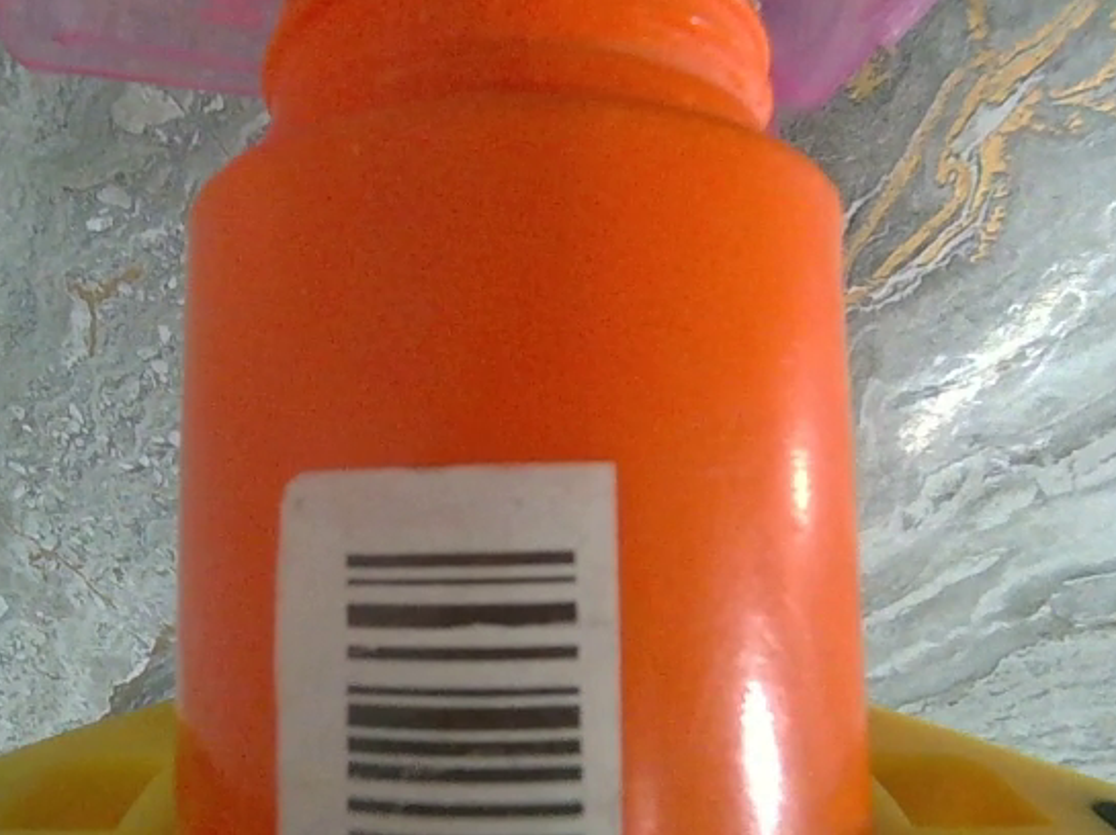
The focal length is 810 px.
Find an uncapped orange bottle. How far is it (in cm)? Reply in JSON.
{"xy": [517, 336], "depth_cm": 5.4}
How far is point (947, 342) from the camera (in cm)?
11.2
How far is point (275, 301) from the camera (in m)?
0.058
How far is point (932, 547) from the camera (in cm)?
12.9
